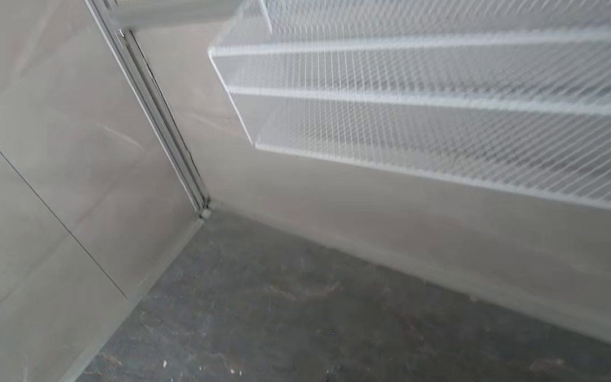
Query: Depth estimate for the surface at (187, 77), please.
Result: 65.0 cm
Query: Need depth of the surface at (278, 339) from the camera.
Result: 60.4 cm
Query: How far from the surface at (187, 77) is the surface at (68, 146)?
Result: 24.3 cm
Query: In this image, is the surface at (545, 109) over 20 cm away from the camera?
Result: Yes
Query: Distance from the surface at (233, 93) to the surface at (192, 36)?
Result: 22.1 cm
Query: Tell me the distance from the viewpoint to the surface at (453, 246).
Result: 60.9 cm
Query: which is nearer, the surface at (192, 36) or the surface at (233, 93)
Result: The surface at (233, 93)
